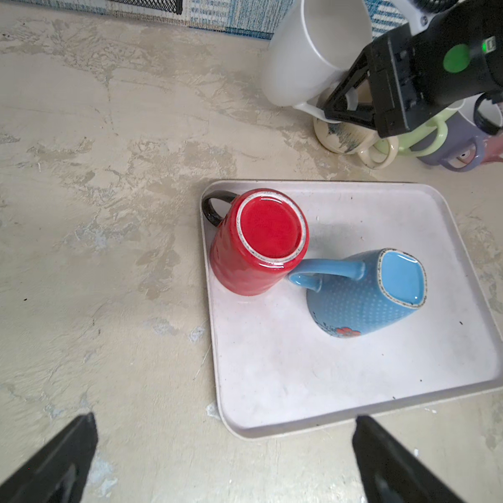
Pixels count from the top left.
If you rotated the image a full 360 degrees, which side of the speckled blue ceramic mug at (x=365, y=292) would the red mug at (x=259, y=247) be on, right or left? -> left
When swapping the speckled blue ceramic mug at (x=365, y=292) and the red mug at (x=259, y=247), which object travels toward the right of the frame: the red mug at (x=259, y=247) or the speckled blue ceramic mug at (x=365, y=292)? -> the red mug
